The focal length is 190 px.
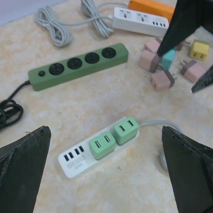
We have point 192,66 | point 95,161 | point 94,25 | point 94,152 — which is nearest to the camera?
point 94,152

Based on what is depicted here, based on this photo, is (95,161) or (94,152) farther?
(95,161)

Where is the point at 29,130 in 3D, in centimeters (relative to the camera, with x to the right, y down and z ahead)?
(-16.3, 5.1, 40.3)

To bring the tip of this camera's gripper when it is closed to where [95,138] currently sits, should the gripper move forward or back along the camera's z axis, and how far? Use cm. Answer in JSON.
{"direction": "forward", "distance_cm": 16.7}

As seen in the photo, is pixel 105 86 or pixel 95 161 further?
pixel 105 86

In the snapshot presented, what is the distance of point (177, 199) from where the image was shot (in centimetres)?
11.9

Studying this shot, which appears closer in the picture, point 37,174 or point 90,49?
point 37,174

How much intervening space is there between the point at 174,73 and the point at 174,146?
1.320 feet

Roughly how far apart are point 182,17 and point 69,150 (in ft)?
0.92

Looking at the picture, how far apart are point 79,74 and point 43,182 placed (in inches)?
9.96

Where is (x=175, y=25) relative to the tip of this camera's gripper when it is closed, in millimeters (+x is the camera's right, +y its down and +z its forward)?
(97, -131, 116)

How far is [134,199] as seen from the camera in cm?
34.1

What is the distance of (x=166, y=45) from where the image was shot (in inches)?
11.27

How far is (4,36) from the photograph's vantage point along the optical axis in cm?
54.6

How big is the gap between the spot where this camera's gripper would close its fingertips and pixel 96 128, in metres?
0.26

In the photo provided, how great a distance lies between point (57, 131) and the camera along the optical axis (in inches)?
15.90

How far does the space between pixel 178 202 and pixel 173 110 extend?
0.34 metres

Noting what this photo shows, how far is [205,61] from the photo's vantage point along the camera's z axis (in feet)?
1.67

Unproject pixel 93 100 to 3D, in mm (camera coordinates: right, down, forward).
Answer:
(-30, -15, 443)

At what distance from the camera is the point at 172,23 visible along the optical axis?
0.27 meters

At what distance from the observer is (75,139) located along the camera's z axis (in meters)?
0.39

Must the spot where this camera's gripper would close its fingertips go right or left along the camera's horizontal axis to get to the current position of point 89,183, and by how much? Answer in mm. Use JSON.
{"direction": "left", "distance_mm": 32}

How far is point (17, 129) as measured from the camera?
0.40 m

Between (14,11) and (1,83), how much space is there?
10.77 inches

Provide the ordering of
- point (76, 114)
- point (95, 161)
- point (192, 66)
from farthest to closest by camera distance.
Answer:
point (192, 66)
point (76, 114)
point (95, 161)

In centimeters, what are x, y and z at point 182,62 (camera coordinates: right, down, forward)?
(20.2, -11.8, 50.5)

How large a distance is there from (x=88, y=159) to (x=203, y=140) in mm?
242
